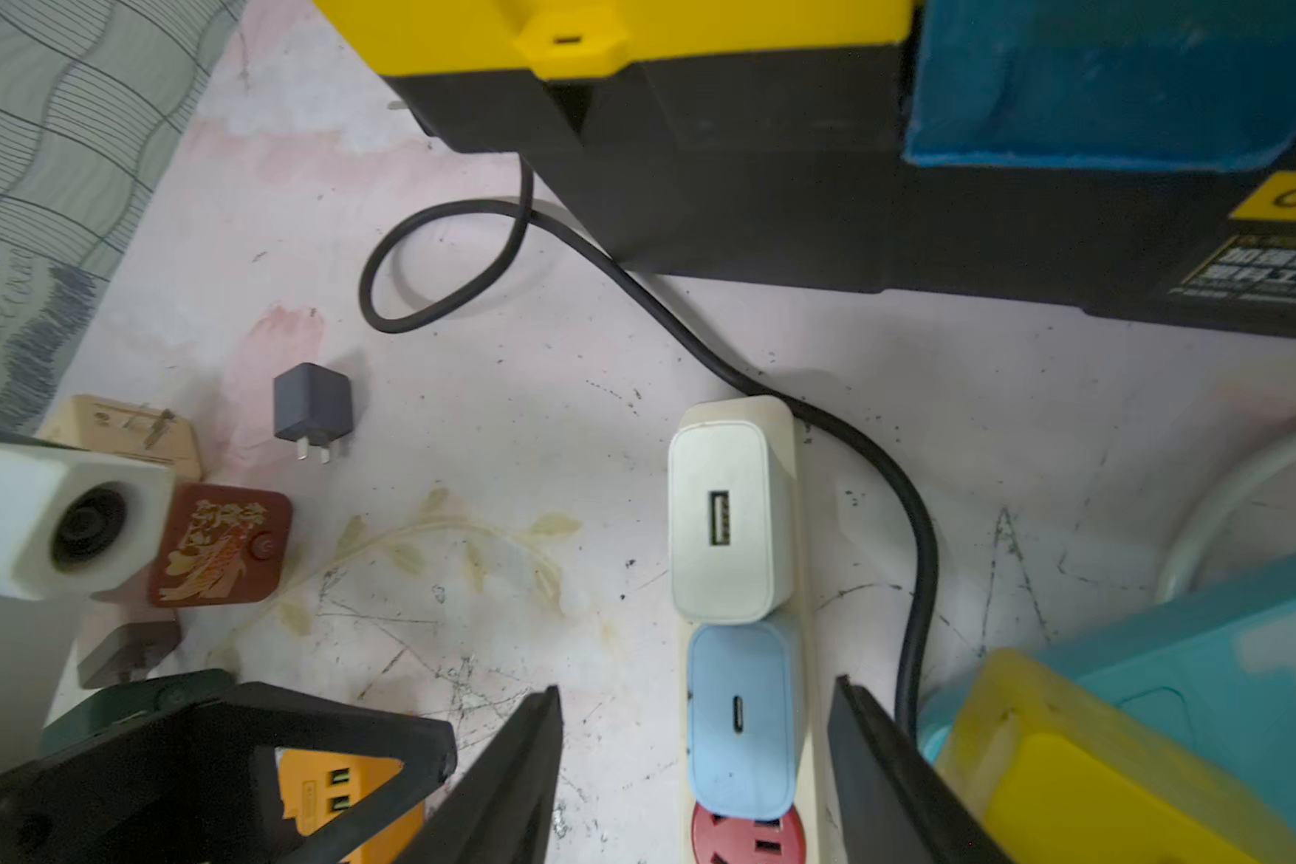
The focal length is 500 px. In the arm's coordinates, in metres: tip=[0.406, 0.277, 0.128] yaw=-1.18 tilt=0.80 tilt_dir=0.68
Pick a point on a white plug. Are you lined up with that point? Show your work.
White plug: at (728, 481)
Spot straight below the gripper: (730, 687)
Gap right in the picture ≈ 0.004 m
Gap up in the picture ≈ 0.046 m
Picture right, in the arm's axes = (cos(yaw), sin(yaw)) = (cos(-1.18), sin(-1.18)) = (0.381, -0.925)
Picture up, in the arm's axes = (-sin(yaw), cos(yaw)) = (0.925, 0.381)
Move = gap right * picture right + gap up * picture up = 0.004 * (0.381, -0.925) + 0.046 * (0.925, 0.381) = (0.044, 0.014) m
Target = tip + move = (0.406, 0.277) + (0.044, 0.014) = (0.450, 0.291) m
Length of the move = sqrt(0.044^2 + 0.014^2) = 0.046 m
Lined up (within 0.02 m)? 0.046 >= 0.02, so no
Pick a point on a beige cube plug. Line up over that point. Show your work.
Beige cube plug: at (128, 435)
Spot straight below the gripper: (730, 687)
Gap right in the picture ≈ -0.375 m
Gap up in the picture ≈ 0.105 m
Picture right, in the arm's axes = (cos(yaw), sin(yaw)) = (cos(-1.18), sin(-1.18)) = (0.381, -0.925)
Picture up, in the arm's axes = (-sin(yaw), cos(yaw)) = (0.925, 0.381)
Move = gap right * picture right + gap up * picture up = -0.375 * (0.381, -0.925) + 0.105 * (0.925, 0.381) = (-0.046, 0.387) m
Target = tip + move = (0.406, 0.277) + (-0.046, 0.387) = (0.360, 0.664) m
Length of the move = sqrt((-0.046)^2 + 0.387^2) = 0.390 m
Already lined up (within 0.02 m)? 0.390 >= 0.02, so no
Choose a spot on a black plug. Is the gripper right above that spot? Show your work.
Black plug: at (309, 389)
Spot straight below the gripper: (730, 687)
Gap right in the picture ≈ -0.245 m
Gap up in the picture ≈ 0.122 m
Picture right, in the arm's axes = (cos(yaw), sin(yaw)) = (cos(-1.18), sin(-1.18)) = (0.381, -0.925)
Picture up, in the arm's axes = (-sin(yaw), cos(yaw)) = (0.925, 0.381)
Move = gap right * picture right + gap up * picture up = -0.245 * (0.381, -0.925) + 0.122 * (0.925, 0.381) = (0.020, 0.273) m
Target = tip + move = (0.406, 0.277) + (0.020, 0.273) = (0.426, 0.550) m
Length of the move = sqrt(0.020^2 + 0.273^2) = 0.274 m
Lined up (within 0.02 m)? 0.274 >= 0.02, so no
